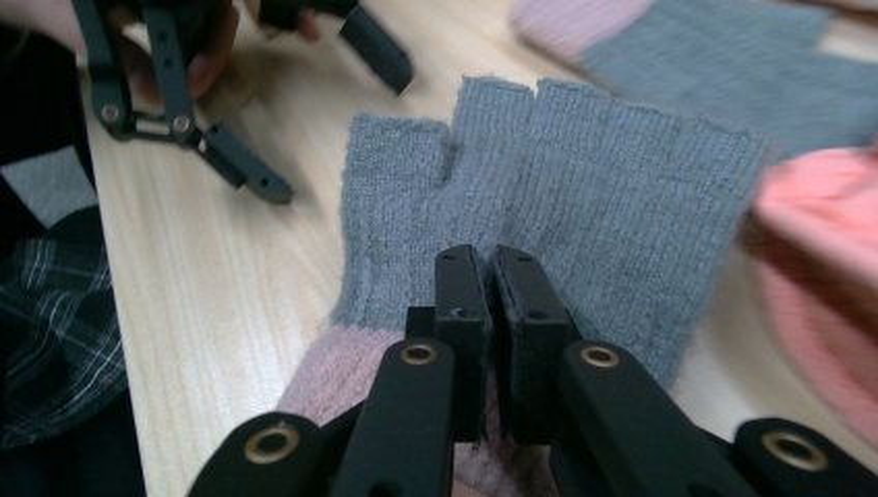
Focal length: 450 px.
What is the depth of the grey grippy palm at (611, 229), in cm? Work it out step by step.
Physical span ≈ 5.5 cm
Endpoints: (517, 201), (721, 263)
Apparent span = √((721 - 517)² + (263 - 201)²) = 213 px
Depth = focal length × physical span / apparent span = 450 × 5.5 / 213 = 11.6 cm
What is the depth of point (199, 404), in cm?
16.1
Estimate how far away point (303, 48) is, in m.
0.27
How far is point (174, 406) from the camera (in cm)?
16.2
